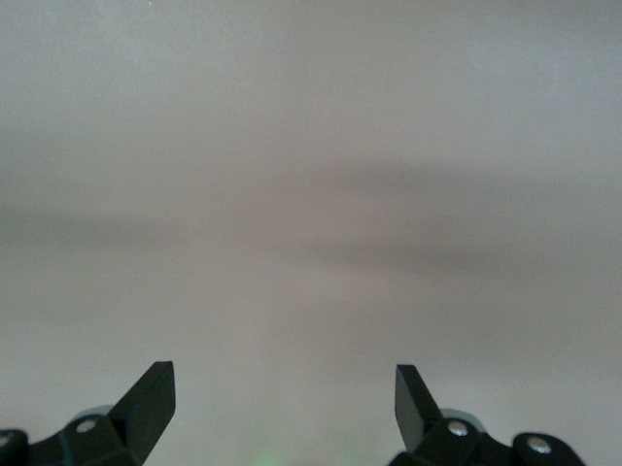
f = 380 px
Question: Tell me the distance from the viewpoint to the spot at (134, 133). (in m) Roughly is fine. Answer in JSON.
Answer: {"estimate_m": 0.42}

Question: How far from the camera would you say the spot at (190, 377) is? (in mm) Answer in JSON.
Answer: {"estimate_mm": 547}

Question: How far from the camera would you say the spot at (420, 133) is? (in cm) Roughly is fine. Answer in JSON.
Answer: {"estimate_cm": 44}

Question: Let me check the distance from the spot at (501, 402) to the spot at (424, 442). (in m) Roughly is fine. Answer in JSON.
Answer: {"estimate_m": 0.60}

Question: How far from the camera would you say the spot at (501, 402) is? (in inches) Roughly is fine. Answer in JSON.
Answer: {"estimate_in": 24}

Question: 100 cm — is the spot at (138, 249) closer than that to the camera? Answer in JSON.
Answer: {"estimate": true}

